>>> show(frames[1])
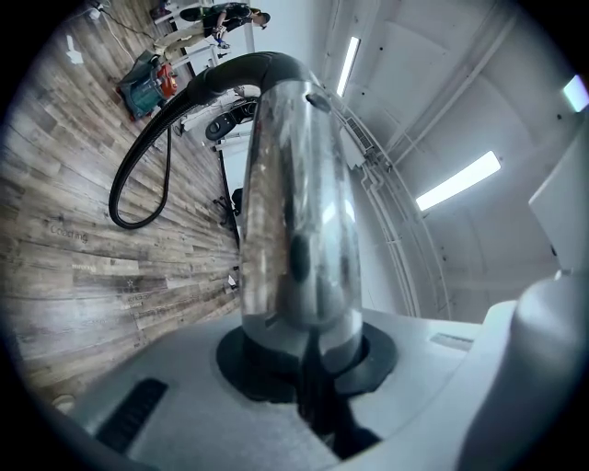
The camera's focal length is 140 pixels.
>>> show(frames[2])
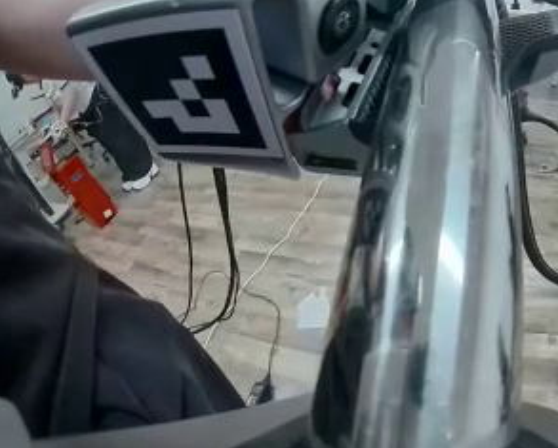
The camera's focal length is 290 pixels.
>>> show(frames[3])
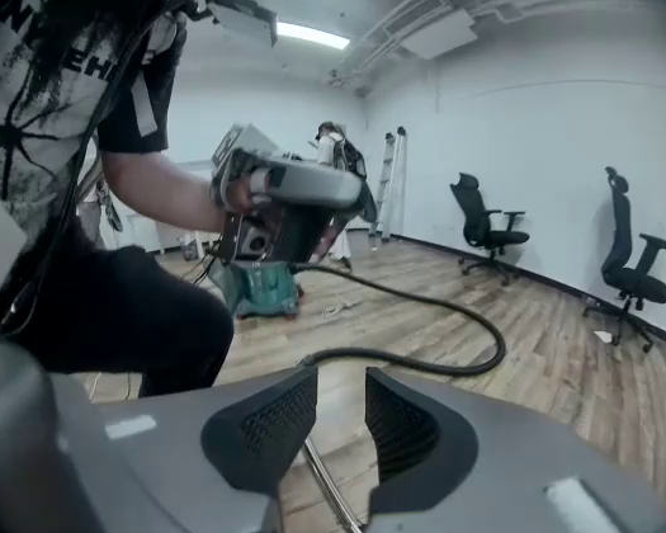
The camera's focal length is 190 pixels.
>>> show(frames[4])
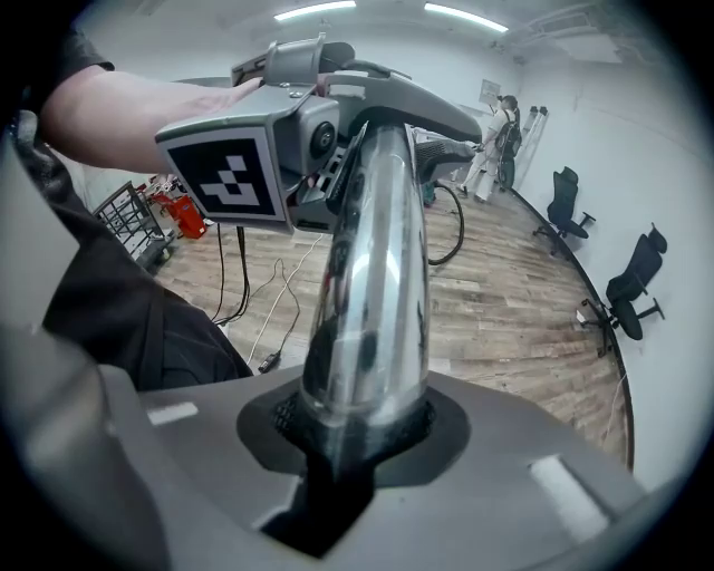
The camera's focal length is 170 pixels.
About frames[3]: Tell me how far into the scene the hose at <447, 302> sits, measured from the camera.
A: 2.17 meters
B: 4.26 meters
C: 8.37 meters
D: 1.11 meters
D: 1.11 meters
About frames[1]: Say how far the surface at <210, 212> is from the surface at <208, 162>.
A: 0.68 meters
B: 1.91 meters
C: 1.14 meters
C: 1.14 meters
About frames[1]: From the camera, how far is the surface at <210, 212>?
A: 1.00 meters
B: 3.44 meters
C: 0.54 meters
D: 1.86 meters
D: 1.86 meters
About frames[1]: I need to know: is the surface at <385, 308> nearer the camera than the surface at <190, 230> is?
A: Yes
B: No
B: No
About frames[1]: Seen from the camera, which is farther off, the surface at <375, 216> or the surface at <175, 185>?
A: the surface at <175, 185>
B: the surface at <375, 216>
B: the surface at <375, 216>
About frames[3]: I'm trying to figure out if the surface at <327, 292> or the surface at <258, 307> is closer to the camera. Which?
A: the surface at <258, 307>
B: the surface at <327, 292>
A: the surface at <258, 307>
